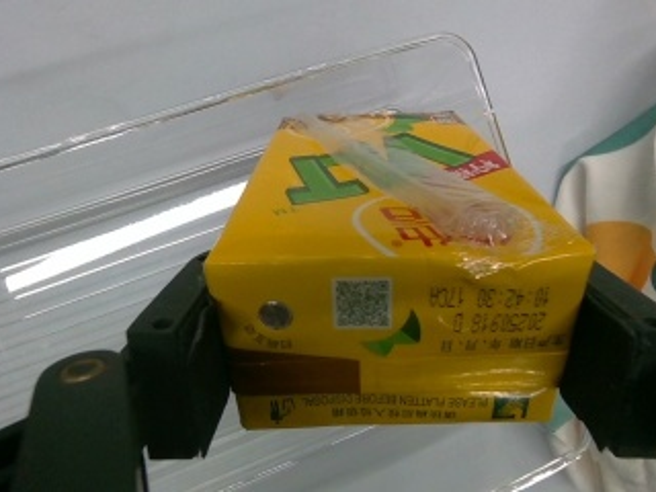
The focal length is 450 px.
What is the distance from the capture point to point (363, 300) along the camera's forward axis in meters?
0.074

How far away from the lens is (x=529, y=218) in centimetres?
8.1

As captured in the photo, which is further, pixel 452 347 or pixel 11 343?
pixel 11 343

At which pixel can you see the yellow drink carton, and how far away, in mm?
[392, 298], 74 mm

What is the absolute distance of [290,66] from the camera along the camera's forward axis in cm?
21.9

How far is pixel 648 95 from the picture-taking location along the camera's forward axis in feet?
0.803

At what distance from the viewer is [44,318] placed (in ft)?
0.678

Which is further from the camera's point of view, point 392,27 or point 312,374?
point 392,27

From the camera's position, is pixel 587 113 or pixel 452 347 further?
pixel 587 113

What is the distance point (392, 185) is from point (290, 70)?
0.149 meters

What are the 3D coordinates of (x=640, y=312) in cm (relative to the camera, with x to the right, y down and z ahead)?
(5.0, 1.1, 6.8)

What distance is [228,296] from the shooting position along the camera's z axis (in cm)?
7.7

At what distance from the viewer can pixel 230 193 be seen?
0.216m

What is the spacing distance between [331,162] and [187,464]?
179mm

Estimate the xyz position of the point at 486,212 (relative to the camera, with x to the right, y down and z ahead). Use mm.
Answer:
(29, -6, 81)

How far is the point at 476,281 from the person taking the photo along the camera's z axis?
72 mm

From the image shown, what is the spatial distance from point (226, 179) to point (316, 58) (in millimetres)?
75

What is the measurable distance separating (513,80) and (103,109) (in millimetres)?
206
